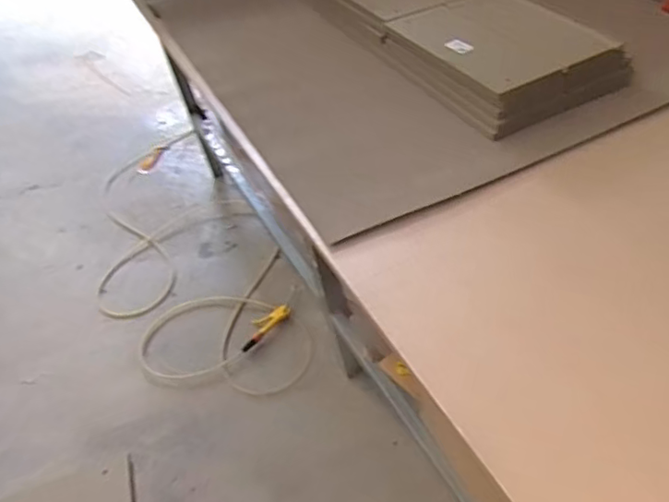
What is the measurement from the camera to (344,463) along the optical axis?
155.9 centimetres

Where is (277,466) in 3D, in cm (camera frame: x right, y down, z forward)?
(-14.7, 58.6, 157.9)

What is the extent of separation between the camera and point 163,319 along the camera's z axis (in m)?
1.964

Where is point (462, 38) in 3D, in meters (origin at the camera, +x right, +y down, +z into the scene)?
(0.290, -0.477, 1.255)

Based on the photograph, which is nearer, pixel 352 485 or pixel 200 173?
pixel 352 485

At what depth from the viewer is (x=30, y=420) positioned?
1.792m

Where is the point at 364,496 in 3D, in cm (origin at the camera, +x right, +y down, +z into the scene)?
(8.4, 66.2, 152.3)

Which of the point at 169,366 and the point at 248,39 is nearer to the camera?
the point at 248,39

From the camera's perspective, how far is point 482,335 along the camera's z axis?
2.874 feet

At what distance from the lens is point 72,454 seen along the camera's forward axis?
5.359 ft

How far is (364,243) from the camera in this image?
97.2cm

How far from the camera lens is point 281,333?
1851mm

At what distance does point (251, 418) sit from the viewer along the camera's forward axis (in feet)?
5.510

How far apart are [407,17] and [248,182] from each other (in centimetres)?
80.0

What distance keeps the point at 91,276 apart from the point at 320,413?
99.5 centimetres

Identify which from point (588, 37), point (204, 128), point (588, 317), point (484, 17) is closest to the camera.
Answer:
point (588, 317)

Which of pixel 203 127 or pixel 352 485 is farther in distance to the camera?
pixel 203 127

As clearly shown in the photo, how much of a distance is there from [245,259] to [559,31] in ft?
4.374

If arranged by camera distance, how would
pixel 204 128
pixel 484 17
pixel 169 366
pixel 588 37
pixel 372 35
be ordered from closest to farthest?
pixel 588 37, pixel 484 17, pixel 372 35, pixel 169 366, pixel 204 128

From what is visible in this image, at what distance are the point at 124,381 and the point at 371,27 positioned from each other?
1.210 meters

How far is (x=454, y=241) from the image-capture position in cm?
93.5

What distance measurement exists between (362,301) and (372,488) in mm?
855

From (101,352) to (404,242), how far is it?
4.141 feet
